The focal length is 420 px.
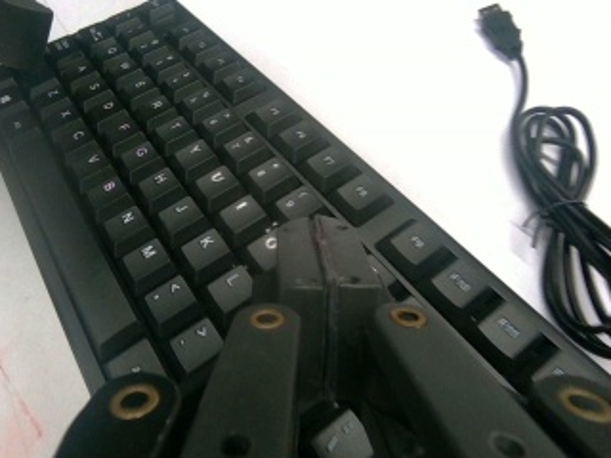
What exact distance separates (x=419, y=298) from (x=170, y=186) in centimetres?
10.1

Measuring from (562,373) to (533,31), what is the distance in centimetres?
22.0

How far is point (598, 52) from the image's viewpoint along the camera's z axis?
0.814 feet

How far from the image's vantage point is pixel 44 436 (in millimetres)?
129

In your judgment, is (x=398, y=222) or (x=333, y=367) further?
(x=398, y=222)

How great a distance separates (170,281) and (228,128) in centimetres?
7.4

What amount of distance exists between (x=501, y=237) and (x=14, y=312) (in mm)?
197

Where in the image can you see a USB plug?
(501, 21)

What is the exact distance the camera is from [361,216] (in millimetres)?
154

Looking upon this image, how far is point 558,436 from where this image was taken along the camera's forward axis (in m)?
0.05

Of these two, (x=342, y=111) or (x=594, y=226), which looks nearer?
(x=594, y=226)

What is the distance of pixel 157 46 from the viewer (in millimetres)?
215

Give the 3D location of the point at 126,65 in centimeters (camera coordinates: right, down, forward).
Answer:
(-9.1, -8.4, 20.5)

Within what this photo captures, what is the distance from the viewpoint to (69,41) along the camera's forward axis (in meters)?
0.22

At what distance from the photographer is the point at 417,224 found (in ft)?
0.49

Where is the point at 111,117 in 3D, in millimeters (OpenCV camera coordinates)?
(-89, -52, 184)

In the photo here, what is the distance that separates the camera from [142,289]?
5.49 inches

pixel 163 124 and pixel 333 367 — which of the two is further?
pixel 163 124
